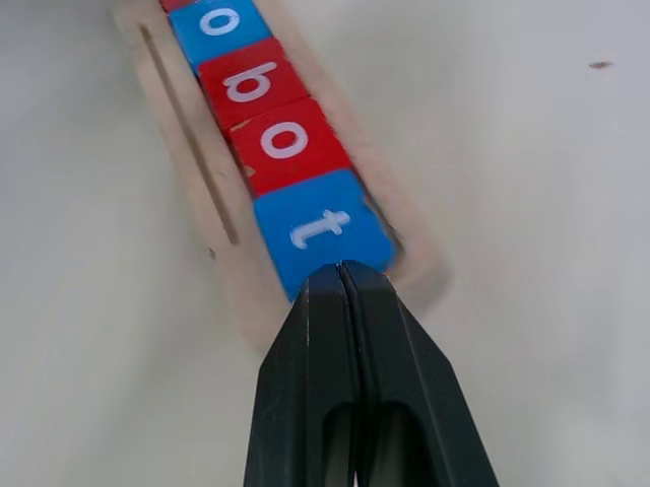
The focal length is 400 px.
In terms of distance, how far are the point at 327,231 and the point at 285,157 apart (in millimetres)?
28

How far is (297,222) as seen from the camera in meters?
0.105

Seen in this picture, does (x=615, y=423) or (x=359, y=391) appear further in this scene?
(x=615, y=423)

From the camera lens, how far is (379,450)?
6.0 cm

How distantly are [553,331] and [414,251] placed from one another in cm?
4.4

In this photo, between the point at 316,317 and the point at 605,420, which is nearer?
the point at 316,317

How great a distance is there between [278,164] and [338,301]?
0.185 ft

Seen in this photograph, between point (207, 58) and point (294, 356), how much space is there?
113 millimetres

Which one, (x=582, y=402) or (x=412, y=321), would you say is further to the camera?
(x=582, y=402)

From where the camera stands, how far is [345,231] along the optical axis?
0.104m

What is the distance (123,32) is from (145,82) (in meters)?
0.026

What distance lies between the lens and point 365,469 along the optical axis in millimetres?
63

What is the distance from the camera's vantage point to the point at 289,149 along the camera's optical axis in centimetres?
11.8

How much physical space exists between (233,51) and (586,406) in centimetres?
15.0

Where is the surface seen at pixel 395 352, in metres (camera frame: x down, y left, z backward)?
(0.017, -0.012, -0.064)

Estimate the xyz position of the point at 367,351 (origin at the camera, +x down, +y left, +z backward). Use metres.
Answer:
(0.017, -0.007, -0.063)

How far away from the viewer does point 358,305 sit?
7.1 centimetres

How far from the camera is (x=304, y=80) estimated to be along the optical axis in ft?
0.426

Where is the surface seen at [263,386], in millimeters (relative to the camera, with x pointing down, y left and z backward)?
(23, 9, -64)

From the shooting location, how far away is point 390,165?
5.22 inches

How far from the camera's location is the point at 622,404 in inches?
4.07
